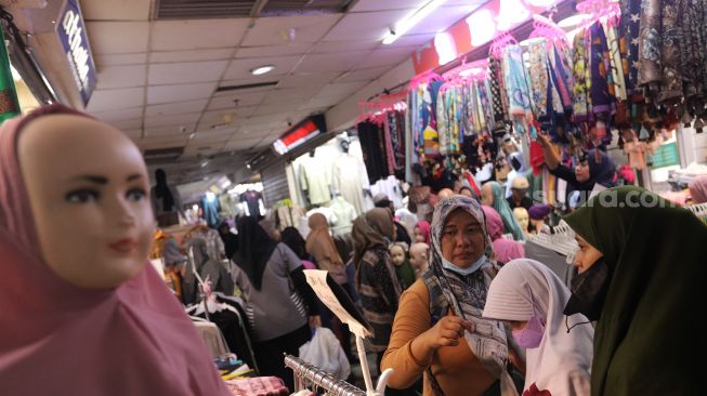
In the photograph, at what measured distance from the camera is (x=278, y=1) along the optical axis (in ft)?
14.9

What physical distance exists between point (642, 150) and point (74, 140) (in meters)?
5.11

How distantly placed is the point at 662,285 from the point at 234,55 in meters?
4.92

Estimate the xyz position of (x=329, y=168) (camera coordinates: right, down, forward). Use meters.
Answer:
(-0.45, -0.56, 10.70)

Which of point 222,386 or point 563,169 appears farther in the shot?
point 563,169

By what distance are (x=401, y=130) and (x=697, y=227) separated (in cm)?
487

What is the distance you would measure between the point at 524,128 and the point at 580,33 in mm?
927

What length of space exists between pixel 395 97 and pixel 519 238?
299cm

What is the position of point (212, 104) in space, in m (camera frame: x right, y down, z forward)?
(-1.92, -1.28, 7.82)

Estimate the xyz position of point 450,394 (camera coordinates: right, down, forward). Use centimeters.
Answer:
(36, 73, 213)

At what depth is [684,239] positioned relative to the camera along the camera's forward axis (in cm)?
160

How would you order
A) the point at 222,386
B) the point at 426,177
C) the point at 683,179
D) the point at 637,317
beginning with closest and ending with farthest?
1. the point at 222,386
2. the point at 637,317
3. the point at 683,179
4. the point at 426,177

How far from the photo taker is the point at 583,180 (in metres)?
4.66

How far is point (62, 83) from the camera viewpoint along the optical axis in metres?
3.69

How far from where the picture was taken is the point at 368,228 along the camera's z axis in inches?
172

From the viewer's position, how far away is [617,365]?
62.9 inches

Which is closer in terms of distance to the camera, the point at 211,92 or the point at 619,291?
the point at 619,291

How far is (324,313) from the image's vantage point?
5.89 m

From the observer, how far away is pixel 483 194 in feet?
17.5

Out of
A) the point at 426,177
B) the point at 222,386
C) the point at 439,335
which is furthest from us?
the point at 426,177

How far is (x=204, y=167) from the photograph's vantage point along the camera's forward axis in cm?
1587

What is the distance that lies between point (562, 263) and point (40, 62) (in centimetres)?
309
